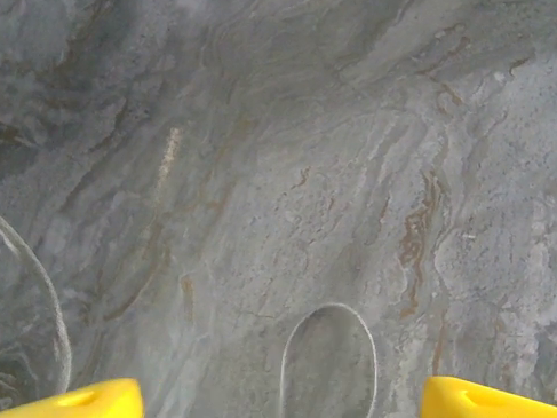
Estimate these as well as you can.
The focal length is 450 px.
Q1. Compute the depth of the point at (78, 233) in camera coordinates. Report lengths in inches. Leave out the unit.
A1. 10

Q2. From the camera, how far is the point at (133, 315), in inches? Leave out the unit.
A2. 10

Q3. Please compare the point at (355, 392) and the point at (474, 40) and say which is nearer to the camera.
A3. point at (355, 392)

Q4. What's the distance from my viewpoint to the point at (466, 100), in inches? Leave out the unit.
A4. 10

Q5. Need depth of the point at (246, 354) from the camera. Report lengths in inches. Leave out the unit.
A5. 9

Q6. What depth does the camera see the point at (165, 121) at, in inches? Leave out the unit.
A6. 11

